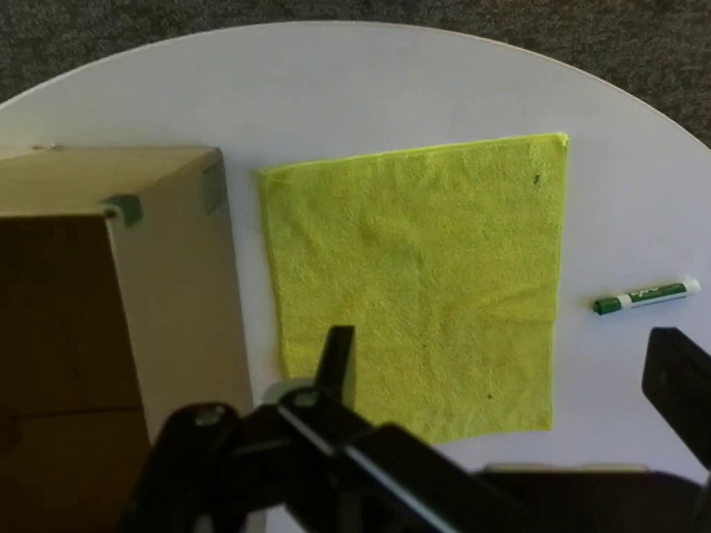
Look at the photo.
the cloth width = 0.32 m
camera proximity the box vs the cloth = the box
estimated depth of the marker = 0.62 m
